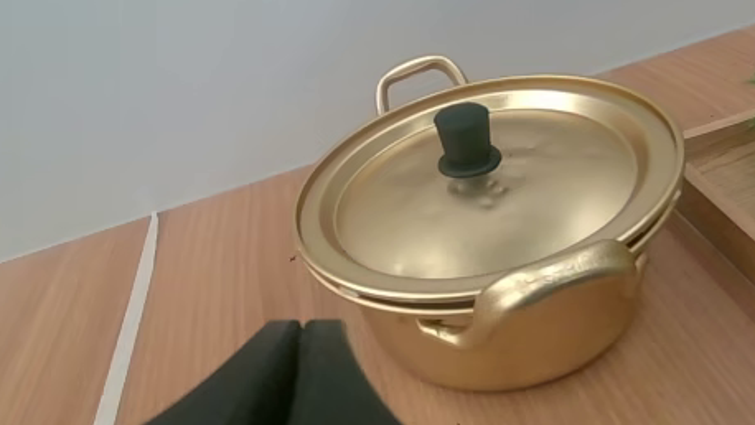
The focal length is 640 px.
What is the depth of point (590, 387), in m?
0.26
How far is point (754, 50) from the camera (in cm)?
45.8
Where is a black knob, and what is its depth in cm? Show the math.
Position in the image: (465, 140)
Edge pixels: (462, 102), (471, 178)
Size in the image = sqrt((471 - 462)**2 + (178 - 102)**2) = 77 px
True size ~ 3.2 cm
Distance = focal length * true size / size in the image = 640 * 3.2 / 77 = 26.6 cm
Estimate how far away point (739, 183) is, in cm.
33.1
